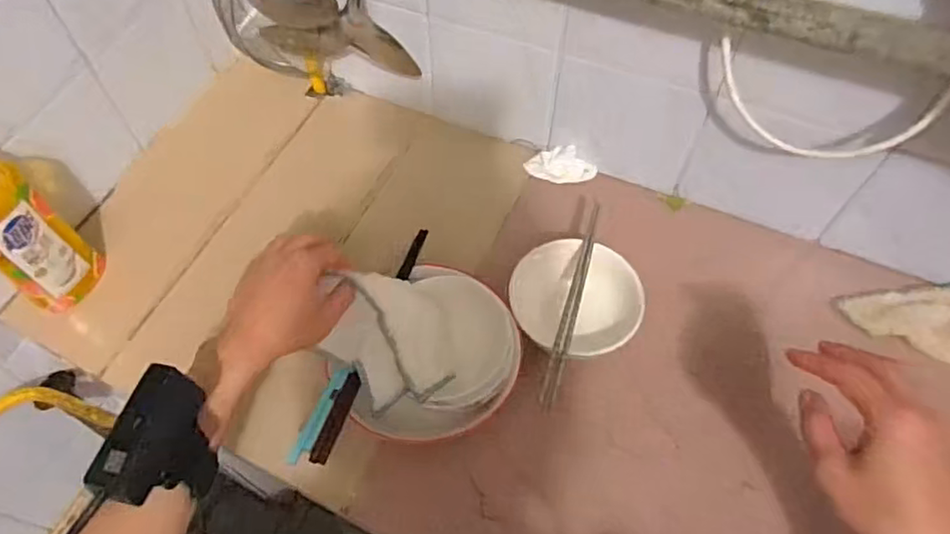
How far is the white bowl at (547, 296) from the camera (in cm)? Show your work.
Edges: (507, 298), (645, 298)
True size ≈ 13.3 cm
Size in pixels = 645 − 507 = 138 px
Focal length ≈ 630 px
Depth = focal length × true size / size in pixels = 630 × 13.3 / 138 = 60.7 cm
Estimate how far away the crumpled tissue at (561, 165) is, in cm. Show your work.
Edges: (524, 170), (596, 166)
True size ≈ 8.3 cm
Size in pixels = √((596 − 524)² + (170 − 166)²) = 72 px
Depth = focal length × true size / size in pixels = 630 × 8.3 / 72 = 72.6 cm
